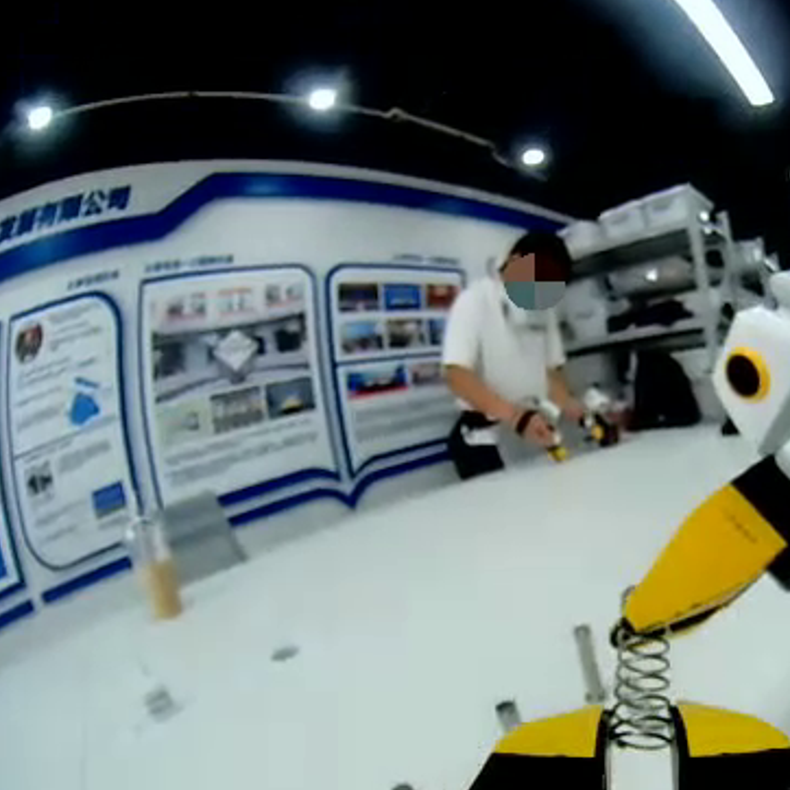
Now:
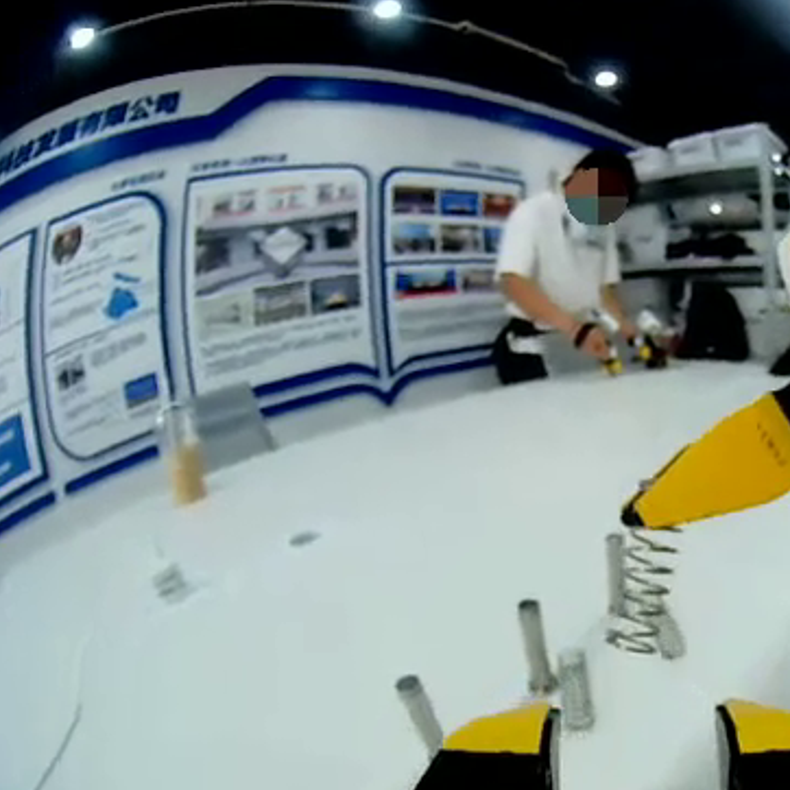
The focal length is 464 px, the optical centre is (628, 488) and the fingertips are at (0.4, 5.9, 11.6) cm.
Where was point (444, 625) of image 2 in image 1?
[427, 728]
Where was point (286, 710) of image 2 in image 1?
out of view
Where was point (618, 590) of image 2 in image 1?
[609, 691]
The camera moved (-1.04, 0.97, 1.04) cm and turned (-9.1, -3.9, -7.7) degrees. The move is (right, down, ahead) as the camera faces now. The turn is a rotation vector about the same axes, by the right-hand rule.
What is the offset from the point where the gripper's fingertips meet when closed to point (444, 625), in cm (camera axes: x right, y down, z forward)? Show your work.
In image 1: (427, 728)
Lens distortion: too large to triangulate
Estimated depth ~ 29.4 cm
Right of the camera ~ -12.8 cm
Down from the camera ~ 9.5 cm
From the fingertips = (right, down, depth) - fingertips = (-12.8, 9.5, 29.4) - (0.4, 5.9, 11.6) = (-13.2, 3.6, 17.8) cm
Between the fingers? no
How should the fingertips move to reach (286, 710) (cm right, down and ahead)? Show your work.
In image 1: out of view, so can't triangulate
Estimated depth ~ 20.0 cm
Right of the camera ~ -20.7 cm
Down from the camera ~ 13.4 cm
From the fingertips = (right, down, depth) - fingertips = (-20.7, 13.4, 20.0) - (0.4, 5.9, 11.6) = (-21.1, 7.5, 8.4) cm
Between the fingers? no
